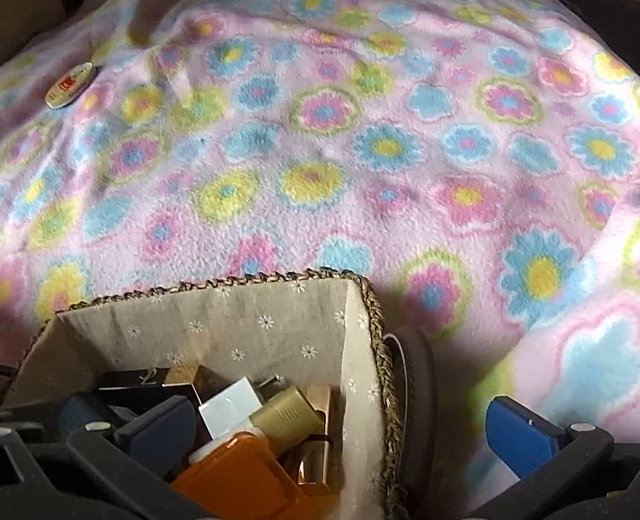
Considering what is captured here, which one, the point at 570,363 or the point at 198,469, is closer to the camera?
the point at 570,363

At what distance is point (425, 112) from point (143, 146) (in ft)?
0.887

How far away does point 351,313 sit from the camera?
10.09 inches

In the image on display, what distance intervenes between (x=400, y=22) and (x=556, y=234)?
355 millimetres

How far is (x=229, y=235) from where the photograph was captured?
0.308 meters

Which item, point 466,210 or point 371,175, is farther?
point 371,175

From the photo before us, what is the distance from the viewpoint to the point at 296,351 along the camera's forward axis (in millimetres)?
280

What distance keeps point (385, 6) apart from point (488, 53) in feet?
0.543

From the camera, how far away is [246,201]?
0.322 metres

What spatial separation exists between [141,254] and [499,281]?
24.1cm

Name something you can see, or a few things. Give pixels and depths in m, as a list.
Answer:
- orange box (236, 472): 0.220 m

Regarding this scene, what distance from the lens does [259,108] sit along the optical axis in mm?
431

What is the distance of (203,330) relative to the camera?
28.0 cm

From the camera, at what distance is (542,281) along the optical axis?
0.266 m

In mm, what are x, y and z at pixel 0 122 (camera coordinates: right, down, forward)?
(-390, -174, 436)

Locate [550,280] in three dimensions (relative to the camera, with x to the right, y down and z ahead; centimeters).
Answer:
(14.8, 1.1, 26.6)

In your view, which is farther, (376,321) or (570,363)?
(376,321)

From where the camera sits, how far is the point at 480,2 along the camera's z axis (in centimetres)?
53.2
